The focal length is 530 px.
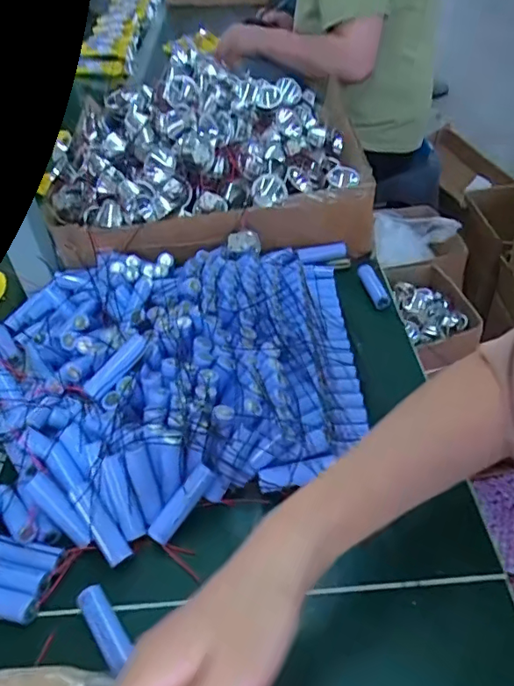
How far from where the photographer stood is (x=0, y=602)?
0.375m

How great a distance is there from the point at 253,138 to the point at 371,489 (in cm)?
52.9

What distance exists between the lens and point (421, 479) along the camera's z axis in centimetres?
31.5

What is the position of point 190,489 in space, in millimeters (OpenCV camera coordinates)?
(-51, 112, 410)

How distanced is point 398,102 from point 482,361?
3.443ft

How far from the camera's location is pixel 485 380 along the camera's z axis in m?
0.343

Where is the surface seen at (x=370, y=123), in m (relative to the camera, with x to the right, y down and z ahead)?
(0.254, -0.491, 1.196)

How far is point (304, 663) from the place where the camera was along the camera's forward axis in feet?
1.153

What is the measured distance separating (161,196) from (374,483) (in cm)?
46.6

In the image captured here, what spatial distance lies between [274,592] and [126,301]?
37.7cm

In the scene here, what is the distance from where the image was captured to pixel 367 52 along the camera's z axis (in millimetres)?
1080

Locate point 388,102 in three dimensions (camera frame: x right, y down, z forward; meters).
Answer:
(0.296, -0.543, 1.207)

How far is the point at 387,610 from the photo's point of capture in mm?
367

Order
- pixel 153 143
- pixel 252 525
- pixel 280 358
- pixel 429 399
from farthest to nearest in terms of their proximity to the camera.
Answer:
1. pixel 153 143
2. pixel 280 358
3. pixel 252 525
4. pixel 429 399

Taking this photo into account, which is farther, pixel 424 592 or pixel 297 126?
pixel 297 126

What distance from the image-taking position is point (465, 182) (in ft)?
6.506

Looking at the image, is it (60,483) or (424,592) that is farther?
(60,483)

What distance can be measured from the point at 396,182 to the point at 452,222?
28.6 cm

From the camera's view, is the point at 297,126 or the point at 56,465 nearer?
the point at 56,465

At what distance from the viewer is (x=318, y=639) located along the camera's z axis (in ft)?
1.178

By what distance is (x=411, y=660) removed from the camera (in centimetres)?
35.0

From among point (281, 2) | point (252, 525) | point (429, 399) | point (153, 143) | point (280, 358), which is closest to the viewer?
point (429, 399)

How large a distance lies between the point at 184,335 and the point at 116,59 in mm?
1114
